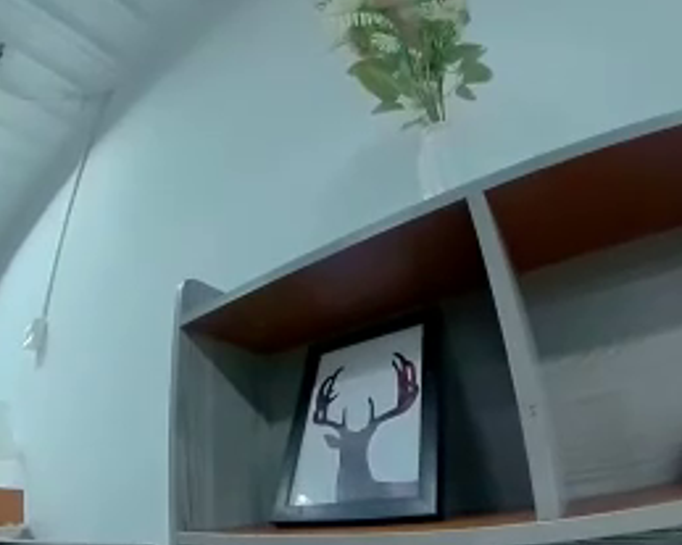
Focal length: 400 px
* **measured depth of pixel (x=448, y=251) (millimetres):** 316
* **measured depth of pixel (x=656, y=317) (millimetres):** 272
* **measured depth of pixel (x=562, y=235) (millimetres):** 303
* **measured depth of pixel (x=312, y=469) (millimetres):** 310
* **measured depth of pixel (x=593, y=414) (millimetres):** 266
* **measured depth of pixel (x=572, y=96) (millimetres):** 412
